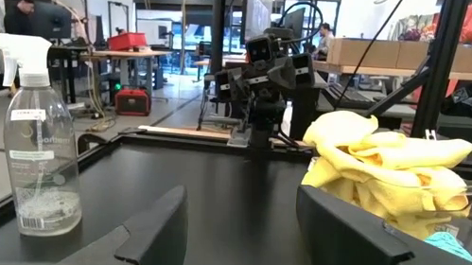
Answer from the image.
Input: Along the approach direction, how far is the cloth at x=381, y=169 past the fingertips, in inches? Round it. Answer in JSON.
Output: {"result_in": 10}
Input: right shift needed to reach the cloth at x=381, y=169? Answer in JSON.
Output: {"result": true}
